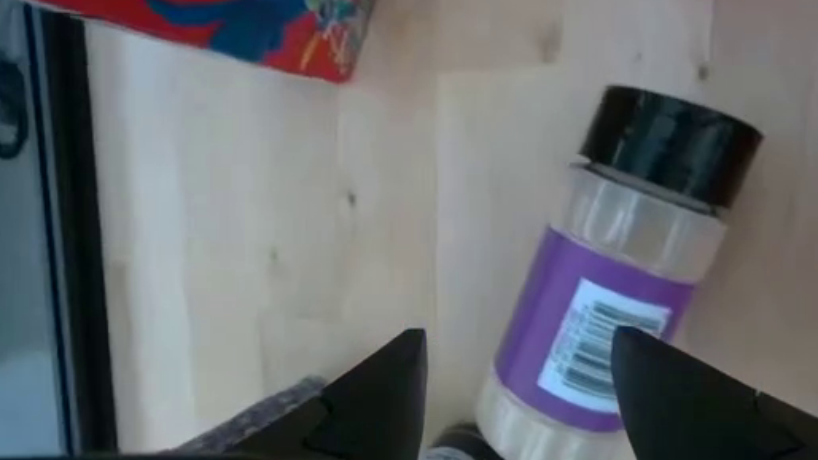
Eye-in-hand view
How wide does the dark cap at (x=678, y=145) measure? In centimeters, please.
2.0 cm
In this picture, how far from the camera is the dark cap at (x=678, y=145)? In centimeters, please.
12.2 cm
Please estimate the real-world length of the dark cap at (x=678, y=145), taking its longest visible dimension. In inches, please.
1.5 in
